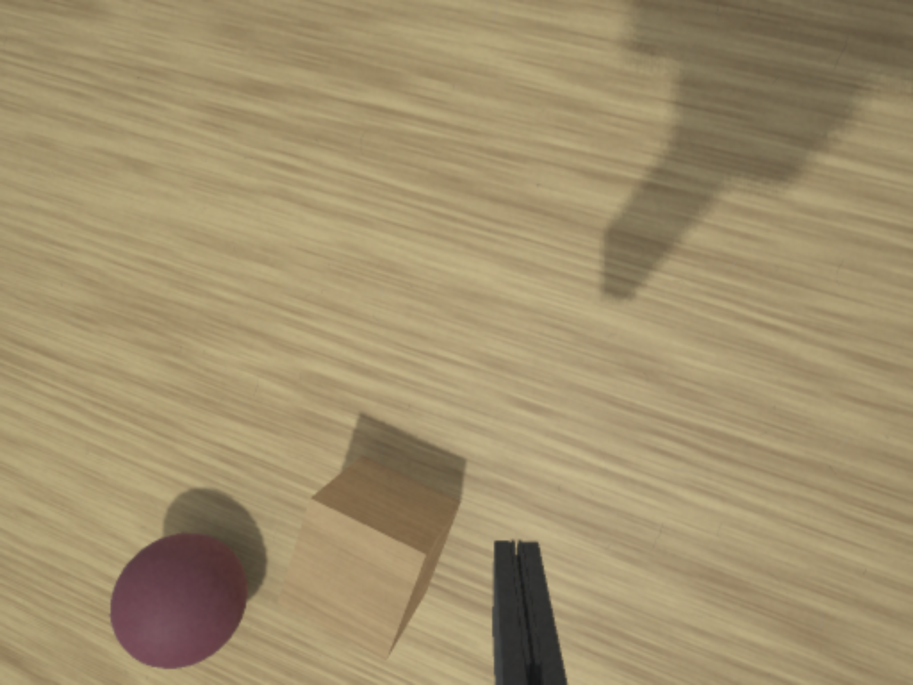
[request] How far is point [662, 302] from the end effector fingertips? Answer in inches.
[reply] Distance from the claw tips to point [662, 302] is estimated at 5.4 inches.
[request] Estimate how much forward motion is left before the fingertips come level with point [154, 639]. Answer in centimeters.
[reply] Moving straight along its axis, the tool tip reaches the level of point [154, 639] after 10.6 centimeters.
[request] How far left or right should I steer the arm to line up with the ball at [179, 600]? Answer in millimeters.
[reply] The side offset from the fingertips to the ball at [179, 600] works out to 130 millimeters left.
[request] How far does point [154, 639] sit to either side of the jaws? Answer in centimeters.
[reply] Relative to the jaws, the side-to-side position of point [154, 639] is 13.9 centimeters left.
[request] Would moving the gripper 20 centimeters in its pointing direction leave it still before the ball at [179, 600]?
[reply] No.
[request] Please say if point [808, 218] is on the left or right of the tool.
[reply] Measured against the claw, point [808, 218] lies right.
